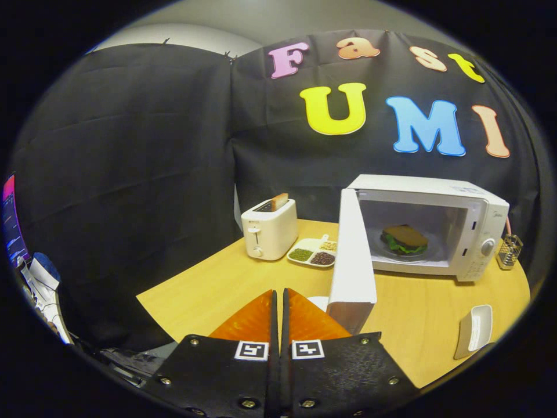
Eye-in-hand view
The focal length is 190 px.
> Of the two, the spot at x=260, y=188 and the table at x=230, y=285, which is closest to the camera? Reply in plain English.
That would be the table at x=230, y=285.
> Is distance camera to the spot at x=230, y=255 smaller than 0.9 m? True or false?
True
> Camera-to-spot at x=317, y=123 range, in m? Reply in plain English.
Close to 0.814 m.
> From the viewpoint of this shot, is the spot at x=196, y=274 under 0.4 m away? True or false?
False
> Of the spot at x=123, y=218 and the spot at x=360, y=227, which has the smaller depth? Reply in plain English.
The spot at x=360, y=227 is closer to the camera.
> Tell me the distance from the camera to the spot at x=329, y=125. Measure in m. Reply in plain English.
Maybe 0.788 m.
